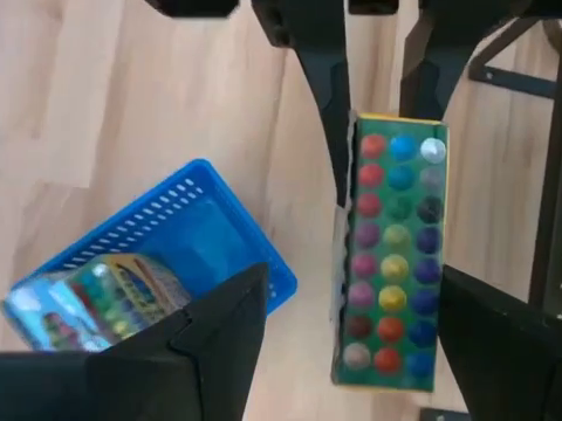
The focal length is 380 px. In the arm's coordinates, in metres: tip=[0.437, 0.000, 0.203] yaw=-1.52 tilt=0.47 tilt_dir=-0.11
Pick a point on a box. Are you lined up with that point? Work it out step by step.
Box: pixel (392, 250)
Going straight down, the gripper lands at: (356, 277)
Gap right in the picture: about 0.007 m
Gap up in the picture: about 0.008 m
Picture right, in the arm's axes = (cos(yaw), sin(yaw)) = (cos(-1.52), sin(-1.52)) = (0.051, -0.999)
Picture up, in the arm's axes = (-sin(yaw), cos(yaw)) = (0.999, 0.051)
Move = gap right * picture right + gap up * picture up = 0.007 * (0.051, -0.999) + 0.008 * (0.999, 0.051) = (0.008, -0.007) m
Target = tip + move = (0.437, 0.000) + (0.008, -0.007) = (0.445, -0.007) m
Length of the move = sqrt(0.008^2 + (-0.007)^2) = 0.011 m
Lined up (within 0.02 m)? 0.011 < 0.02, so yes
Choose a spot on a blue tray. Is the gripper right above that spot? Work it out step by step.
Blue tray: pixel (184, 247)
Going straight down, the gripper lands at: (356, 277)
Gap right in the picture: about -0.104 m
Gap up in the picture: about 0.011 m
Picture right, in the arm's axes = (cos(yaw), sin(yaw)) = (cos(-1.52), sin(-1.52)) = (0.051, -0.999)
Picture up, in the arm's axes = (-sin(yaw), cos(yaw)) = (0.999, 0.051)
Move = gap right * picture right + gap up * picture up = -0.104 * (0.051, -0.999) + 0.011 * (0.999, 0.051) = (0.006, 0.104) m
Target = tip + move = (0.437, 0.000) + (0.006, 0.104) = (0.443, 0.104) m
Length of the move = sqrt(0.006^2 + 0.104^2) = 0.104 m
Lined up (within 0.02 m)? 0.104 >= 0.02, so no
